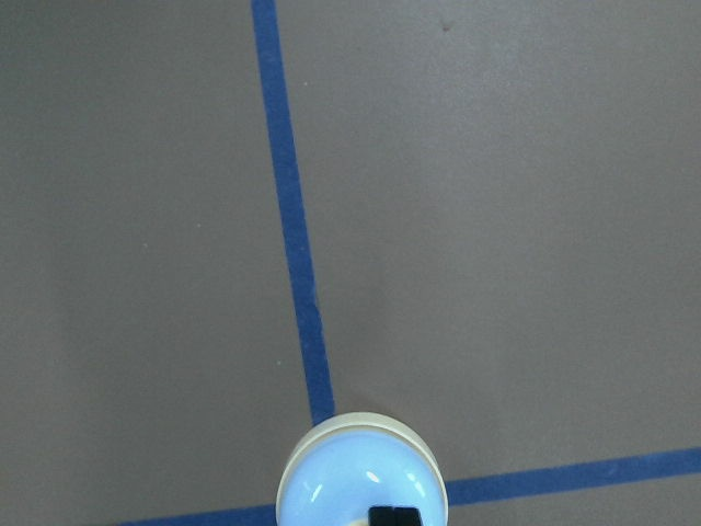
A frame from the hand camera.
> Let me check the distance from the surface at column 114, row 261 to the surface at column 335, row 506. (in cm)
12.9 centimetres
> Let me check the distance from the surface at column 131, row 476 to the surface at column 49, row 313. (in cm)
7.4 centimetres
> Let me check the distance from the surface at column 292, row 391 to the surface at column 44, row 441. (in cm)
10.4 centimetres
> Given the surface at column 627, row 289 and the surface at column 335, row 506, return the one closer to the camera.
the surface at column 335, row 506
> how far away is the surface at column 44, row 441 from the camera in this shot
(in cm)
20.5 centimetres
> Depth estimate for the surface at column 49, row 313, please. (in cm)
20.6 centimetres
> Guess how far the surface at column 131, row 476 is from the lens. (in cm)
20.3 centimetres
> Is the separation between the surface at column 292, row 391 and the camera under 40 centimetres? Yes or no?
yes
